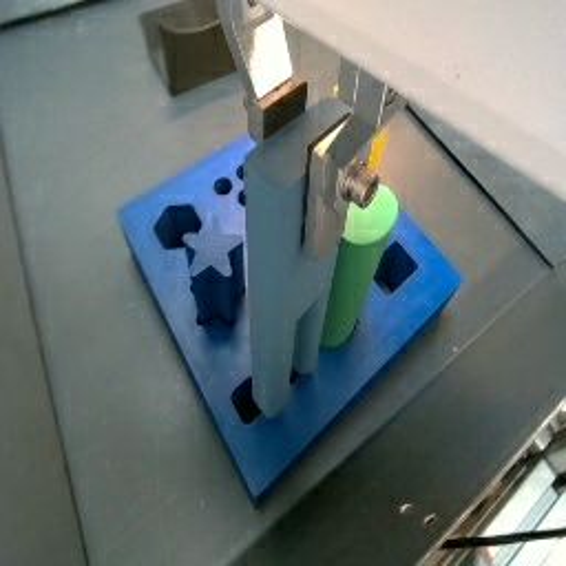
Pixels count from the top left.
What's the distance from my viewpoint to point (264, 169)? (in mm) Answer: ~119 mm.
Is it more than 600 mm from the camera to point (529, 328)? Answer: Nope.
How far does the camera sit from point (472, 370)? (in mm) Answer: ~274 mm.
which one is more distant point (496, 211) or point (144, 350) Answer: Point (496, 211).
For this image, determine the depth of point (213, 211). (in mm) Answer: ~327 mm.
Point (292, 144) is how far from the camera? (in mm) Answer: ~125 mm.
